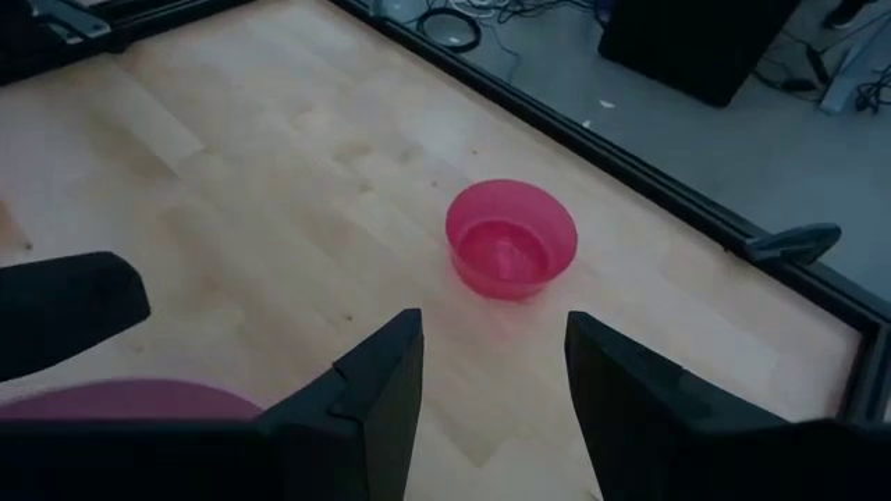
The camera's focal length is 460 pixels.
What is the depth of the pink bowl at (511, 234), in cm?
45.2
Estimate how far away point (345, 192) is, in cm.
46.9
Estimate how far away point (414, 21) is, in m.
2.124
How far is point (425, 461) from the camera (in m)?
0.330
